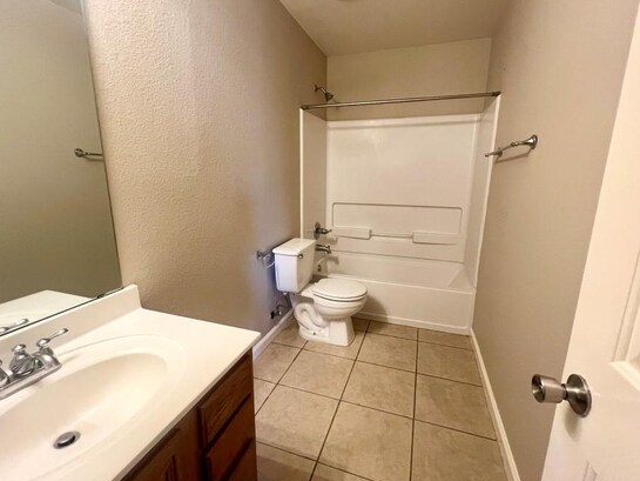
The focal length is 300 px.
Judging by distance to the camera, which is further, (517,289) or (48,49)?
(517,289)

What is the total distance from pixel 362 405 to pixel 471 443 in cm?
54

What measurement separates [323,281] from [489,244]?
3.89ft

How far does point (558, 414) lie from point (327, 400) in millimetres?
1323

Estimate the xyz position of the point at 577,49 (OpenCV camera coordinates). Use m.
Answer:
(0.82, -0.60, 0.95)

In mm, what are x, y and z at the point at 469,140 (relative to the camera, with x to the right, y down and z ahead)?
(1302, -871, 2618)

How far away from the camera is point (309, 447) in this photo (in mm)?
1406

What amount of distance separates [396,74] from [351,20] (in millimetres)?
695

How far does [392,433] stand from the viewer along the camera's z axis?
149 centimetres

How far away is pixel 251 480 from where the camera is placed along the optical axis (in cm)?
104

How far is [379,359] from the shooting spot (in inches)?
81.2

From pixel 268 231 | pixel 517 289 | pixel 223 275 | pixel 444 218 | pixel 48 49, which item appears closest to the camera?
pixel 48 49

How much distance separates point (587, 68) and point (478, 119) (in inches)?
72.5

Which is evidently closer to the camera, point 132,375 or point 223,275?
point 132,375

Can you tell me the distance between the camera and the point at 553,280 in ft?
3.27

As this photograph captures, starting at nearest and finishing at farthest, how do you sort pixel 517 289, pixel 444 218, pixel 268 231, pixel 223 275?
pixel 517 289
pixel 223 275
pixel 268 231
pixel 444 218

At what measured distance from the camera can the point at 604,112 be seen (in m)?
0.78

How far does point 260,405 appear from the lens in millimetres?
1650

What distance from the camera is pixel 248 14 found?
1.66m

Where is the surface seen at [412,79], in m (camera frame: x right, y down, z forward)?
(0.82, -1.42, 2.64)

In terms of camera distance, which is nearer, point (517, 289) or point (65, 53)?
point (65, 53)

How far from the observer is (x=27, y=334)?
831 mm

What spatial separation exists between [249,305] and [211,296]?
380mm
